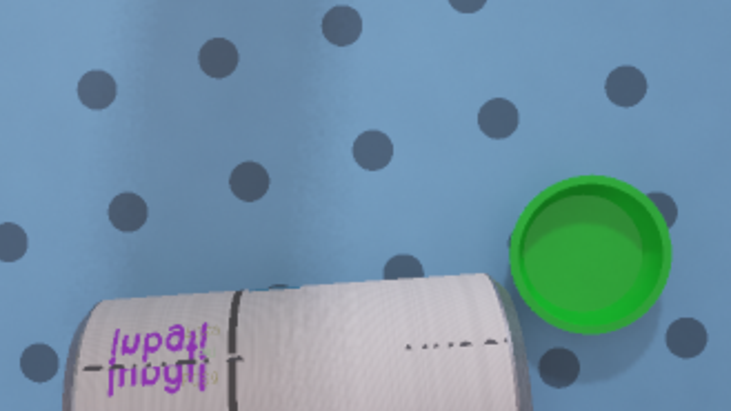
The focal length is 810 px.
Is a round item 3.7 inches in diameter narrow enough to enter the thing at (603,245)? No
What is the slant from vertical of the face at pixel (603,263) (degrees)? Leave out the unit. 90
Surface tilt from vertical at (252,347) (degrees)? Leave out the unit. 52
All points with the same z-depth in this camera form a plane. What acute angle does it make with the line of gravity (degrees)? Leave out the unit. 88
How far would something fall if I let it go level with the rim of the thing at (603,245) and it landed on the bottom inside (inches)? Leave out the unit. 0.3
